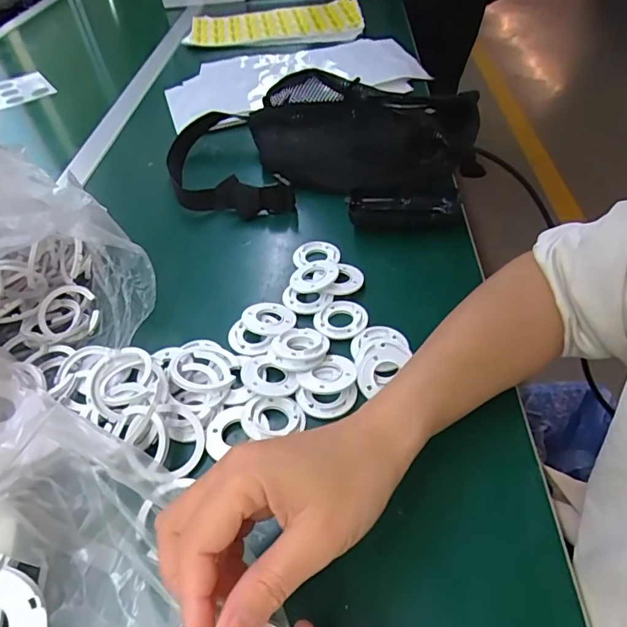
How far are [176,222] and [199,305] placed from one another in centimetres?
11.5

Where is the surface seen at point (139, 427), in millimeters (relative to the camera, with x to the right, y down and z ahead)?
(-115, 75, 321)

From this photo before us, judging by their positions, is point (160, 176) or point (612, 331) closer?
point (612, 331)

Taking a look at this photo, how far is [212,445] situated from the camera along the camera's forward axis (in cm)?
33.4

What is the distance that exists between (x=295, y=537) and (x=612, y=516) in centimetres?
20.8

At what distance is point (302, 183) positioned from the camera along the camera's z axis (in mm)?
569

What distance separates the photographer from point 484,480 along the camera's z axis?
1.002 feet

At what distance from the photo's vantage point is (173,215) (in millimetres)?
544

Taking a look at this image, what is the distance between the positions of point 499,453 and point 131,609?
0.771 feet

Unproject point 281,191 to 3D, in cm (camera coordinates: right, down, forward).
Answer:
(-3.5, -13.4, 53.4)

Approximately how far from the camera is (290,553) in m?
0.214

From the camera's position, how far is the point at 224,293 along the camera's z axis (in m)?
0.480

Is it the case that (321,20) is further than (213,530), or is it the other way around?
(321,20)

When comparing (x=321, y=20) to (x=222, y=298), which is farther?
(x=321, y=20)

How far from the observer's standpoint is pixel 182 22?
3.382 feet

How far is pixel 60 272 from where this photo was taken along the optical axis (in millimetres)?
454

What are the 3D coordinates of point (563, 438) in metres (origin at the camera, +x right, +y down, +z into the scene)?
(0.535, 0.268, 1.041)

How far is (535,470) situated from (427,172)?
1.244 feet

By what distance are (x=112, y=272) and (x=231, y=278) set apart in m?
0.113

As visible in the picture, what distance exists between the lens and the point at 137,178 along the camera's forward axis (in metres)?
0.616

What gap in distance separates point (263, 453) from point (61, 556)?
0.159 metres

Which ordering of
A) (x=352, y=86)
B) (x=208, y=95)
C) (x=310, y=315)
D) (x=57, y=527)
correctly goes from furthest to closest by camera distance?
(x=208, y=95), (x=352, y=86), (x=310, y=315), (x=57, y=527)

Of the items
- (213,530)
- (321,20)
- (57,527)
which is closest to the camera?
(213,530)
